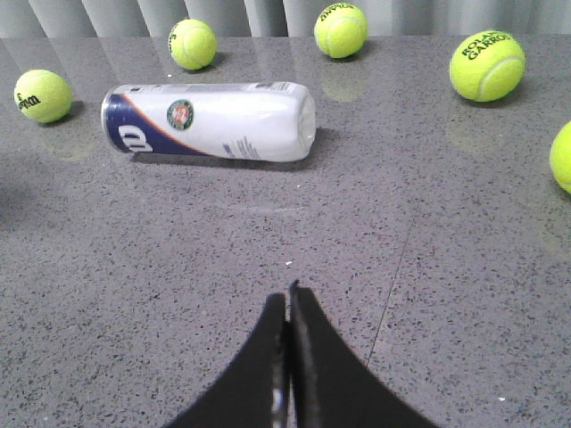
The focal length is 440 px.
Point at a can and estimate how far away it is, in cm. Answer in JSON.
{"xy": [230, 120], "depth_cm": 39.5}
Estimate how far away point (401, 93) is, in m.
0.48
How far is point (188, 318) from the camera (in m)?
0.30
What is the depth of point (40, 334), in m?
0.32
